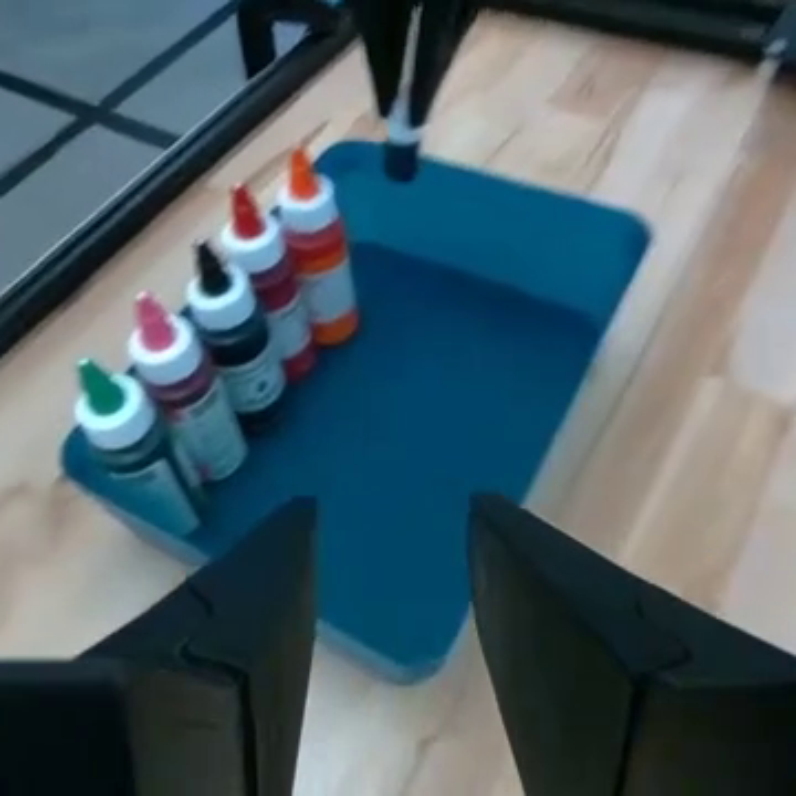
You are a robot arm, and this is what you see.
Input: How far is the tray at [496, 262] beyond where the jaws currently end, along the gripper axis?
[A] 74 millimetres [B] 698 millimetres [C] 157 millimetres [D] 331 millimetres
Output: [D] 331 millimetres
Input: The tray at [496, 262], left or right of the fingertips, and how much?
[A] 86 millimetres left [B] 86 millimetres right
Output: [B] 86 millimetres right
